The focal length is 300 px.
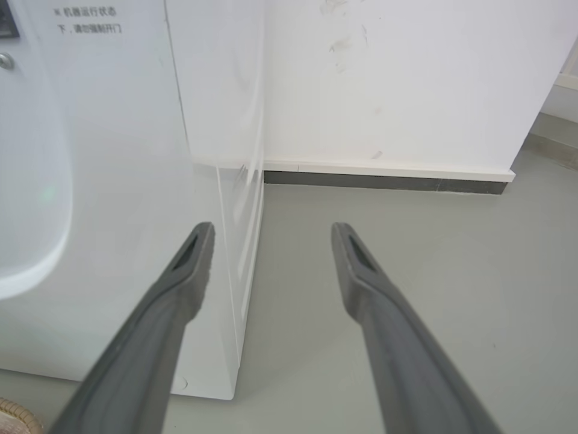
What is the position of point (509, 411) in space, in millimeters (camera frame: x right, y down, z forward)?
(322, 285, 442)

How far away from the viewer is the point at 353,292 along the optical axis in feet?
0.291

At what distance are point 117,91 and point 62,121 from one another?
4.1 cm

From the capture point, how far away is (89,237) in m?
0.204

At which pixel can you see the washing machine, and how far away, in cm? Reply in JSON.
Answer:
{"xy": [112, 180], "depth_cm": 17.3}

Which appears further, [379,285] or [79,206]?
[79,206]

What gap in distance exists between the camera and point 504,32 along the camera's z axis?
2.070 ft

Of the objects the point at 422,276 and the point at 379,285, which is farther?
the point at 422,276

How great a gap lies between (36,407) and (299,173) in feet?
2.421

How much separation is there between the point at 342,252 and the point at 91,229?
0.618ft

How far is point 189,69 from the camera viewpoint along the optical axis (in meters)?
0.155

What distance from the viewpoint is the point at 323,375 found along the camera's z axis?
472mm

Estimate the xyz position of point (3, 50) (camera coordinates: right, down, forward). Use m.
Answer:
(-0.156, -0.091, 0.144)

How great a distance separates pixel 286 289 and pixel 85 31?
53.4 cm

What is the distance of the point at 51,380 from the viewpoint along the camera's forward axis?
0.419 metres

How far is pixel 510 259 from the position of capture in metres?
0.684

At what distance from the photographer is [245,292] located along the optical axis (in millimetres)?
470

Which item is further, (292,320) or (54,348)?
(292,320)
